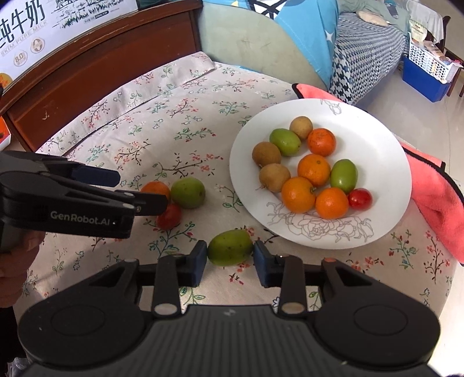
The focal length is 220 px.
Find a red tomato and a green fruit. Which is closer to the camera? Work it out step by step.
Red tomato: at (360, 198), depth ≈ 16.2 cm
Green fruit: at (231, 248), depth ≈ 13.9 cm
Compare the depths: 13.9 < 16.2
Closer to the camera: green fruit
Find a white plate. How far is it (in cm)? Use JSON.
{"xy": [364, 141], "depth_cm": 21.6}
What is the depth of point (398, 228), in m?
0.172
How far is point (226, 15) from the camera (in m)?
0.331
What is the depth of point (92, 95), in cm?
31.9
